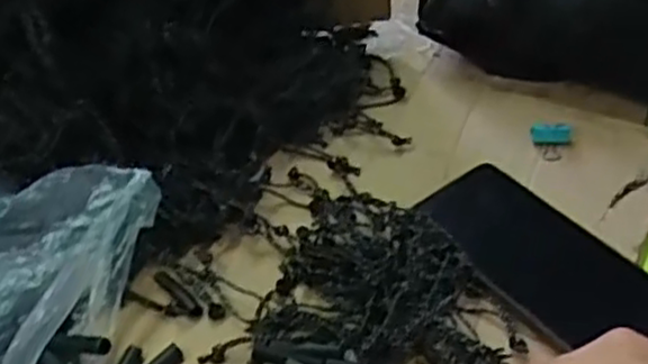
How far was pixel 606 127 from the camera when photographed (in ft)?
1.759

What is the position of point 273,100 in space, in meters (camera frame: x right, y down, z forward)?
(-0.033, -0.054, 0.523)

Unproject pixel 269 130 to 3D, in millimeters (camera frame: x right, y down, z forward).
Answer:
(-36, -34, 528)

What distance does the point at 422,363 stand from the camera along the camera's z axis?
0.403 metres

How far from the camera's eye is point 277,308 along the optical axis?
0.428 m

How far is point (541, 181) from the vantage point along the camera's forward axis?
19.23 inches

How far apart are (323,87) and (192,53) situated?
0.311 ft

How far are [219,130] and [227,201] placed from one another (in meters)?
0.058

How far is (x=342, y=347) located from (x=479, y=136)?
199 mm

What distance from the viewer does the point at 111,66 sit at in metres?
0.496

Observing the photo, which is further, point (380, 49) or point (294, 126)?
point (380, 49)

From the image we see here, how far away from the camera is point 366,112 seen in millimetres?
557

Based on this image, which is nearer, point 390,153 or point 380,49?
point 390,153

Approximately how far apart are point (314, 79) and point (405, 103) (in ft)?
0.235

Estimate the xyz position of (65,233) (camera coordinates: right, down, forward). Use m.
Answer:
(-0.134, 0.027, 0.417)

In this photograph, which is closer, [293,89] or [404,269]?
[404,269]

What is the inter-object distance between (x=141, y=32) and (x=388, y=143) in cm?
17.6

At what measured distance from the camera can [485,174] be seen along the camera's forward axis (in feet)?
1.627

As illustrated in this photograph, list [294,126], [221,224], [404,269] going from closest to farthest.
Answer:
[404,269] < [221,224] < [294,126]

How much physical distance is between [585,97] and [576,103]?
0.013 metres

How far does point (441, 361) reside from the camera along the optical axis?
1.321 feet

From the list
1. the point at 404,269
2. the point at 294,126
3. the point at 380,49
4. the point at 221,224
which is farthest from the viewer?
the point at 380,49

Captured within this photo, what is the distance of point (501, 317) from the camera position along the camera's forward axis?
0.423 metres
